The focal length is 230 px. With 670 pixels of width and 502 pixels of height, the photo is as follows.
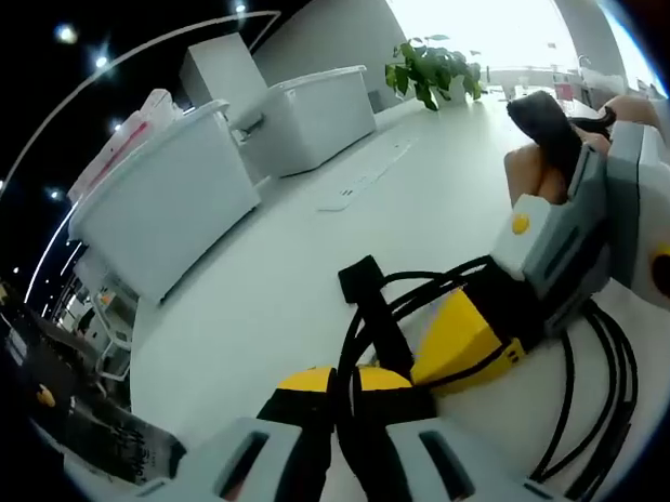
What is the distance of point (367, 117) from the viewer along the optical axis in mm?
635

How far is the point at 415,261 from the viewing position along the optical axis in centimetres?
17.8

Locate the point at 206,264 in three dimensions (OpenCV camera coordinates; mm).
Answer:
(-254, 25, 398)

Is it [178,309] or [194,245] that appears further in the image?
[194,245]

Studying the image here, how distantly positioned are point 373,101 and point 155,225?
2669mm

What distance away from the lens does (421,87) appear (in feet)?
2.21

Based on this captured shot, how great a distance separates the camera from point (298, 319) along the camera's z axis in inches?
7.26

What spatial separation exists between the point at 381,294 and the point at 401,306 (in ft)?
0.06

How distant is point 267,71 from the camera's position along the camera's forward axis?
2.80 meters

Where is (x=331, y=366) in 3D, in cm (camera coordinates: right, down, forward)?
(-0.3, 7.6, 13.7)

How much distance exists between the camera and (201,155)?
371mm

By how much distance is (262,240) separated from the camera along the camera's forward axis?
0.35 metres

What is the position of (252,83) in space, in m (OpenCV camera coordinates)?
(-0.995, -1.968, 2.034)

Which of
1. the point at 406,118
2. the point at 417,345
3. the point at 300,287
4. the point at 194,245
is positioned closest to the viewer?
the point at 417,345

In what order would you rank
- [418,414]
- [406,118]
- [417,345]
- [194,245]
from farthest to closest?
[406,118], [194,245], [417,345], [418,414]

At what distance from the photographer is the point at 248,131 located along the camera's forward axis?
21.28 inches

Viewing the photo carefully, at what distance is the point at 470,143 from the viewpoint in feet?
1.05

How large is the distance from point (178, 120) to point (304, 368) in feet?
1.50

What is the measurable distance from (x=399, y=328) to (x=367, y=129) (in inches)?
26.65

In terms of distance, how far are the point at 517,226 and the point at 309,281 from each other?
0.18m

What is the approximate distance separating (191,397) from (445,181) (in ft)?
1.24

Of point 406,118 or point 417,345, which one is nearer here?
point 417,345

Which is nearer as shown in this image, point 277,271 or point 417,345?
point 417,345
